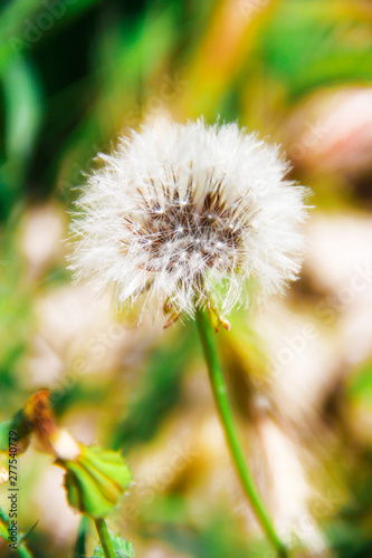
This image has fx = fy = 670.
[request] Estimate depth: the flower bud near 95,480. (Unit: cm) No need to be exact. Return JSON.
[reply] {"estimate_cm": 9}
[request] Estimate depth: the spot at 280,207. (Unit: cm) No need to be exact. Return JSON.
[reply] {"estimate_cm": 11}
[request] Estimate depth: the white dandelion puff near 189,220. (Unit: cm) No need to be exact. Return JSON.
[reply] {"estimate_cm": 11}
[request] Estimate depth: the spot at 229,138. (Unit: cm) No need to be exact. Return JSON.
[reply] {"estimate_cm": 11}
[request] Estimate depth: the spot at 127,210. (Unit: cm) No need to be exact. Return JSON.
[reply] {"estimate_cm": 11}
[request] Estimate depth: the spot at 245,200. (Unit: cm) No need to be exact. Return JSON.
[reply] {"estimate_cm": 11}
